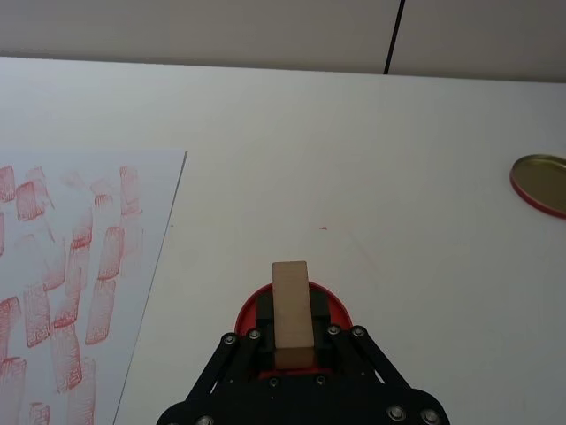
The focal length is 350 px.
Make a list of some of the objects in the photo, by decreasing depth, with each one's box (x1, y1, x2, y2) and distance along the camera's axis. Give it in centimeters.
- gold metal lid: [510, 154, 566, 218]; 27.4 cm
- white paper sheet: [0, 151, 185, 425]; 24.0 cm
- red round container: [234, 282, 352, 379]; 19.2 cm

